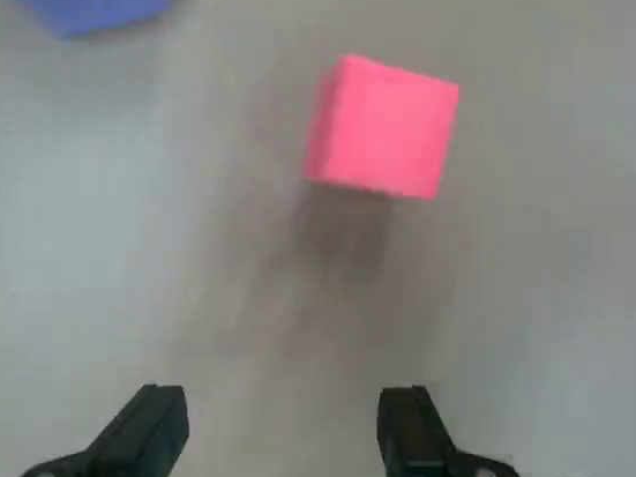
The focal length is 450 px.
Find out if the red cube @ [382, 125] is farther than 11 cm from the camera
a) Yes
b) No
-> a
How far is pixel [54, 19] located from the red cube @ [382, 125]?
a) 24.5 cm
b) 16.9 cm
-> b
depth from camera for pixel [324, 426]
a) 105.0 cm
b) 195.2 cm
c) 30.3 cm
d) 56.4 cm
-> c
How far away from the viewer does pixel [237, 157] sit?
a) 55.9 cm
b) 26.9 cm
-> b
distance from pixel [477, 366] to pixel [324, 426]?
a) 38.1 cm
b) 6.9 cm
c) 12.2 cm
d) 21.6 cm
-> c
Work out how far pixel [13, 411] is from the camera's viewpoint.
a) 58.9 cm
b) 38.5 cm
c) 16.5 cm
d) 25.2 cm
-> d
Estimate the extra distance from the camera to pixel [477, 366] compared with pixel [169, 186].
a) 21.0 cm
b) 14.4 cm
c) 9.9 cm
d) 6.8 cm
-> d
